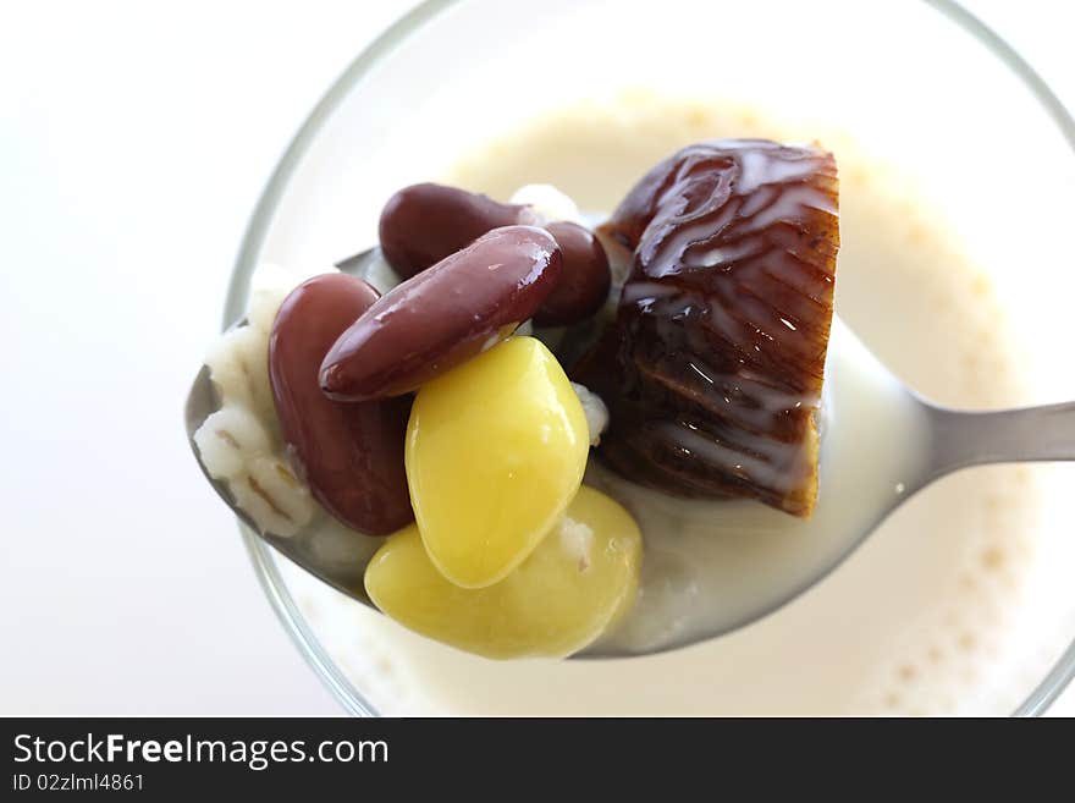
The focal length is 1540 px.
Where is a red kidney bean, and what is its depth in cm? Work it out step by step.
Location: (330, 425)
Endpoints: (298, 286), (374, 533)
Span in pixels = sqrt((374 - 298)**2 + (533 - 286)**2) = 258 px
Physical span ~ 1.7 cm
Depth = focal length * physical span / span in pixels = 1540 * 1.7 / 258 = 10.1 cm
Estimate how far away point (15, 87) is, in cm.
15.1
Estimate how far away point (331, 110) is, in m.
0.133
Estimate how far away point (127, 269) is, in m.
0.148
